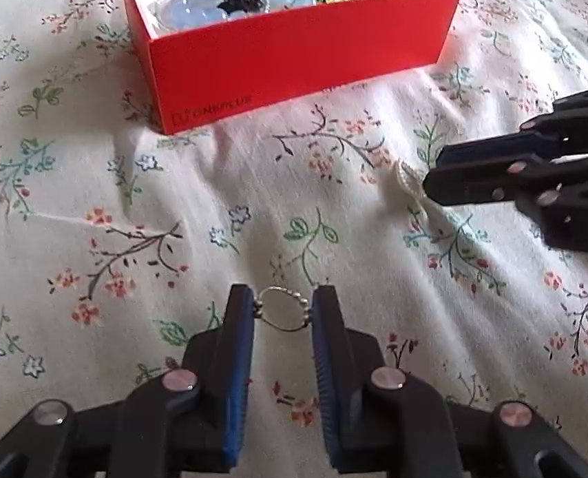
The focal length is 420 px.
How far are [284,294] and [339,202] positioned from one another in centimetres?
5.0

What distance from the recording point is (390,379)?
8.2 centimetres

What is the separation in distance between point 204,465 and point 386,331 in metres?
0.107

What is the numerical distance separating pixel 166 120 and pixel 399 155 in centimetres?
11.5

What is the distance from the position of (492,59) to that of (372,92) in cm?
10.4

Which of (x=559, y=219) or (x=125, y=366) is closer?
(x=559, y=219)

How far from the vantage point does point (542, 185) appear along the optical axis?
132 mm

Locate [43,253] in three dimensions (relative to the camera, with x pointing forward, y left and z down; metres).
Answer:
(0.157, 0.106, 0.009)

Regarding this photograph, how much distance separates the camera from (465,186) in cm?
16.6

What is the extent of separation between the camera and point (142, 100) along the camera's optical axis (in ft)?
0.655

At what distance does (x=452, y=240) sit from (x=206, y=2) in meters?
0.171

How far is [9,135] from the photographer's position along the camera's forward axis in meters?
0.183

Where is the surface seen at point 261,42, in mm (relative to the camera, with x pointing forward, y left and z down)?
(175, 14, -88)

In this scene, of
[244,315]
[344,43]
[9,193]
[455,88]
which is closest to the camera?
[244,315]

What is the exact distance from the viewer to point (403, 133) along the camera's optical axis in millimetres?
209

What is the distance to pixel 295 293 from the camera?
0.167 metres

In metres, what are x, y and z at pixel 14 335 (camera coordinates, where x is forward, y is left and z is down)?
(0.140, 0.111, 0.042)

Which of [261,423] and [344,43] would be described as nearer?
[261,423]

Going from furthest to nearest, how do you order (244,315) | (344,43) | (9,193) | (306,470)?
(344,43)
(9,193)
(306,470)
(244,315)

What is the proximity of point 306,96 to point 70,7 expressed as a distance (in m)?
0.185

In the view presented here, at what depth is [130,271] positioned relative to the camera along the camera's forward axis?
16.0 cm

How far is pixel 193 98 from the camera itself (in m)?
0.186

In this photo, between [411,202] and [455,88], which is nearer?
[411,202]
